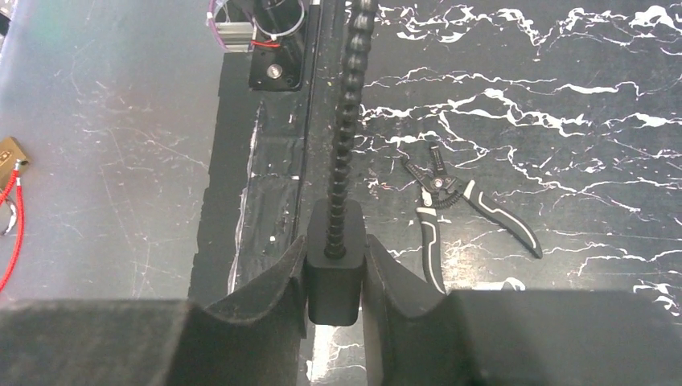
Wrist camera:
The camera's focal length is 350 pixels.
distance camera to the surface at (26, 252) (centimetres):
45.8
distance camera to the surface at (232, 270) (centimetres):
40.7
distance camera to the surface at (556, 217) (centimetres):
36.4
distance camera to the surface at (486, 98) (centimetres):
40.2
